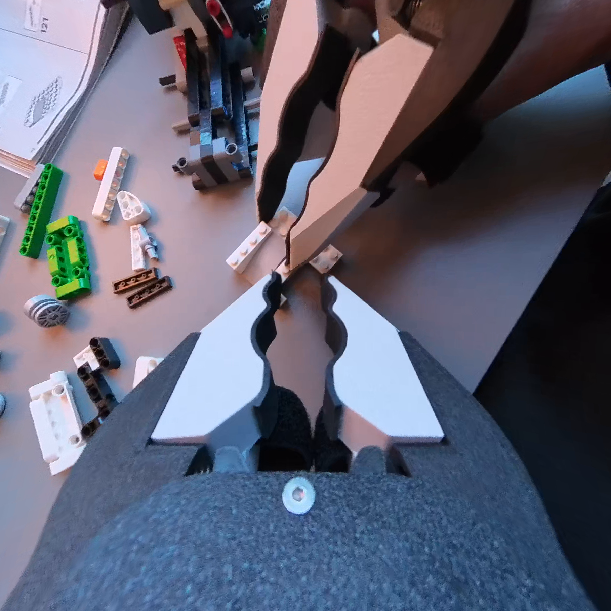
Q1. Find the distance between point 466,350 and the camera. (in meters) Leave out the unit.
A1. 0.141

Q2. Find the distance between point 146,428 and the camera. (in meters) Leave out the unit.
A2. 0.064

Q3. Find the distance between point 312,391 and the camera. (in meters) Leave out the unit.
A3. 0.150

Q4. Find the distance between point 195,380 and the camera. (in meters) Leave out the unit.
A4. 0.076

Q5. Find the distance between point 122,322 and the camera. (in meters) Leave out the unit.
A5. 0.177

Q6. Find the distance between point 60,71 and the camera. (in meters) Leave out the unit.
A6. 0.217

